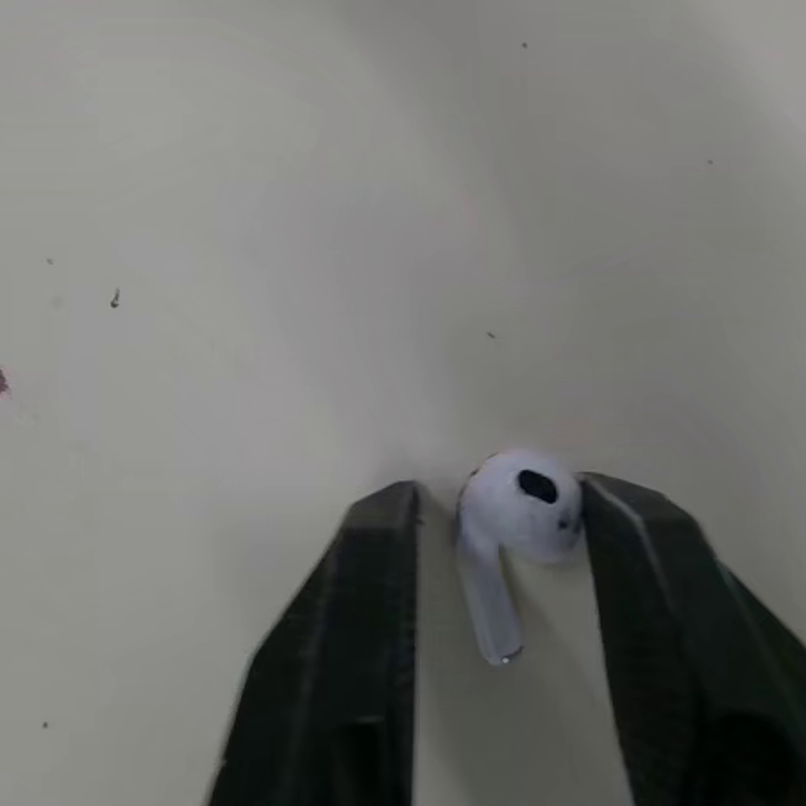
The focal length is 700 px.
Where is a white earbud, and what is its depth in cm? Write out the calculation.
Location: (519, 504)
Edges: (470, 612), (549, 458)
Apparent size = sqrt((549 - 470)**2 + (612 - 458)**2) = 173 px
Real size ~ 2.5 cm
Distance = focal length * real size / apparent size = 700 * 2.5 / 173 = 10.1 cm
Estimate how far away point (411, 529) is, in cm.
8.2
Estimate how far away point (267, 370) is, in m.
0.103
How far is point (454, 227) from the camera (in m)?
0.102
